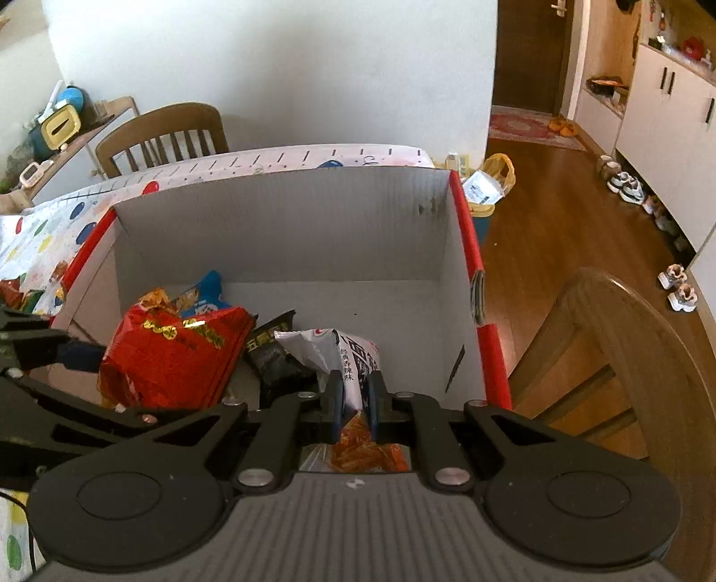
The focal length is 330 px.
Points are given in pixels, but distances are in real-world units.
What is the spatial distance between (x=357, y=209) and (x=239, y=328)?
0.110m

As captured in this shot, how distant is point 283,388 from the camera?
196 millimetres

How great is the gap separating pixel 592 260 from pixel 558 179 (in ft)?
2.140

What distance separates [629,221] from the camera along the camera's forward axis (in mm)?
1342

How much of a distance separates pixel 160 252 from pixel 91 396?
0.139m

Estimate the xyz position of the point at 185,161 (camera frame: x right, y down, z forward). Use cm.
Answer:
(-27.7, -22.4, 46.5)

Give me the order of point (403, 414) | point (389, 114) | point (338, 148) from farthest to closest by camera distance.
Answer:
1. point (389, 114)
2. point (338, 148)
3. point (403, 414)

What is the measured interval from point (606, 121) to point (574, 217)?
0.980m

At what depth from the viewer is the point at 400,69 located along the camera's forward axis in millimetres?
829

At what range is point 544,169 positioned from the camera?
1.648 metres

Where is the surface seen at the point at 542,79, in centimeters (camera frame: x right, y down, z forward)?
(143.9, -167.7, 185.3)

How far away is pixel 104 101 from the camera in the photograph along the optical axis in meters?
0.852

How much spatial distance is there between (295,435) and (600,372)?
0.320m

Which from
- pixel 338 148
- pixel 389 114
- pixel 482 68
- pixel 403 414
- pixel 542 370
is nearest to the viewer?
pixel 403 414

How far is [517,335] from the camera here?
103.8 cm

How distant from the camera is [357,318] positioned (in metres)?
0.253

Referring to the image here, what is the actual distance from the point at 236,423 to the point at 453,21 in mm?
1066

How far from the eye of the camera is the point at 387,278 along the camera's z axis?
26.9 cm

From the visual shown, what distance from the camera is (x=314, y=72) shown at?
2.806 feet

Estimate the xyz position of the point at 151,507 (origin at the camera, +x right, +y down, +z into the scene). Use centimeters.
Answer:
(-3.5, 3.5, 4.1)

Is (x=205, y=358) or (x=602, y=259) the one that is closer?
(x=205, y=358)

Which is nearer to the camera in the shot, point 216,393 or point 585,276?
point 216,393
